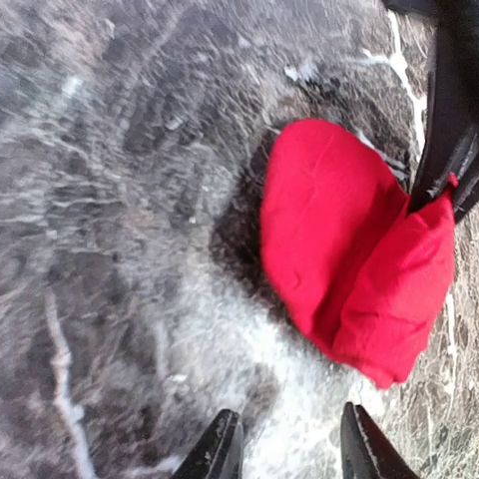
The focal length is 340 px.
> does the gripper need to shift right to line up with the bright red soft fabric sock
Yes
